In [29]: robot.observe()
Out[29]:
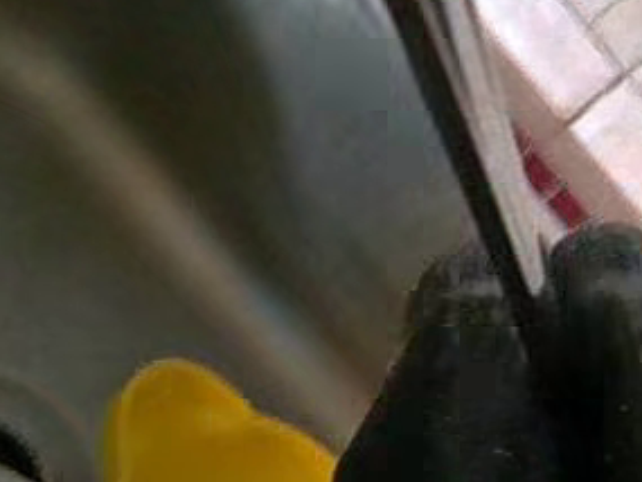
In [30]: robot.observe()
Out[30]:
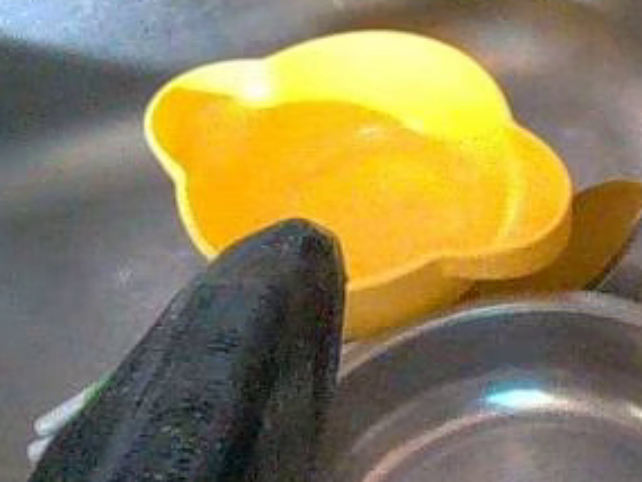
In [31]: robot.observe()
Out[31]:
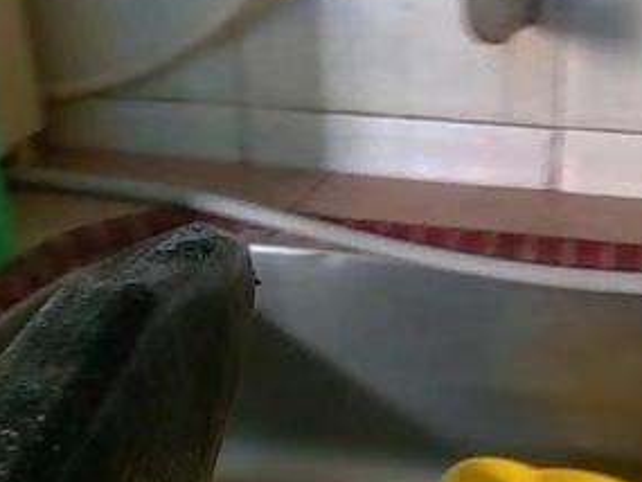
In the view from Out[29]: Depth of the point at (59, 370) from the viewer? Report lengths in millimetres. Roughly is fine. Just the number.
337

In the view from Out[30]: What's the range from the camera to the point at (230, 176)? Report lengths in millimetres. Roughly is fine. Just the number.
304

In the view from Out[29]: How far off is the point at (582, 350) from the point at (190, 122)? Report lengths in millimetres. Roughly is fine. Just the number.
336

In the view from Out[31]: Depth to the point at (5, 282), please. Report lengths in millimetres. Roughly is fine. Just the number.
437

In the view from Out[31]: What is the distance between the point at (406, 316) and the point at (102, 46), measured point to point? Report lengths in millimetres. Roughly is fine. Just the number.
253

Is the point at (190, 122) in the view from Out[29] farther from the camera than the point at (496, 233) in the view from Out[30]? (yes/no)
yes

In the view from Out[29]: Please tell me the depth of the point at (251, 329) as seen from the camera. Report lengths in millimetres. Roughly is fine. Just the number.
391

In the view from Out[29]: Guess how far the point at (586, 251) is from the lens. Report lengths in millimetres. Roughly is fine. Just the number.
76

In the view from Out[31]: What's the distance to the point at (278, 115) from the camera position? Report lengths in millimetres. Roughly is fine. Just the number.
536

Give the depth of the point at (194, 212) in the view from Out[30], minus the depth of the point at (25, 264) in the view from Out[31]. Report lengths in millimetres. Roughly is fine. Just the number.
-163

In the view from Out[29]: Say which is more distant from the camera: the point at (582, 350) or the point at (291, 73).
point at (291, 73)

